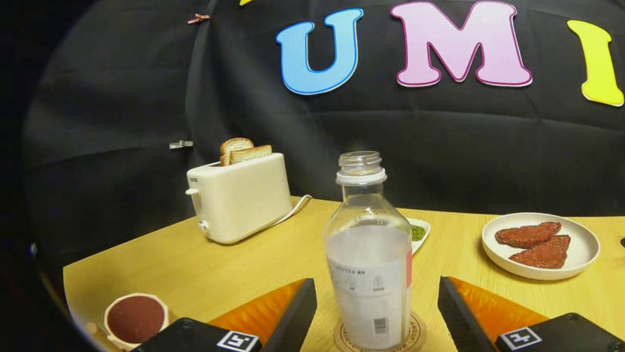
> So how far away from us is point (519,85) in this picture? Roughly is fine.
379 mm
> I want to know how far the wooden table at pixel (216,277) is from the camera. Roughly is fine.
347 mm
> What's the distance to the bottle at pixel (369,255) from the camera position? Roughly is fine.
123 mm
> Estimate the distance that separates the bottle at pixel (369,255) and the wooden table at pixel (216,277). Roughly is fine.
325 mm
